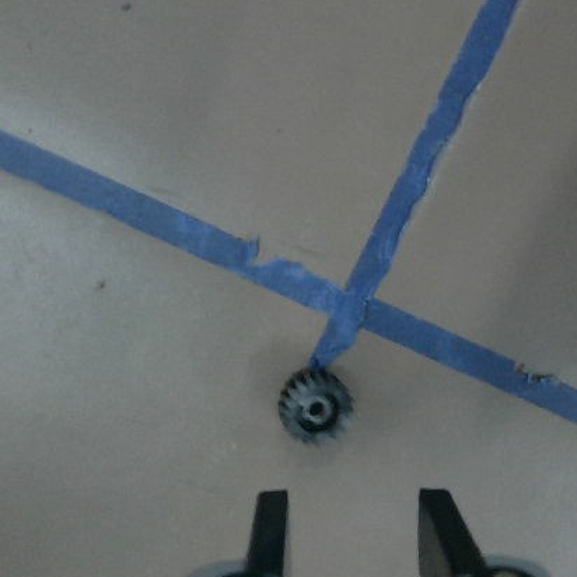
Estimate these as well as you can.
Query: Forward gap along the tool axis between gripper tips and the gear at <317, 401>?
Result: 0.037 metres
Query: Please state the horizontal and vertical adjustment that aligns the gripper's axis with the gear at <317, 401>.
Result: 0.008 metres to the left; 0.022 metres up
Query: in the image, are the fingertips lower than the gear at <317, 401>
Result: yes
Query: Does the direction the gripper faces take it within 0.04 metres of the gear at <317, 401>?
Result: yes
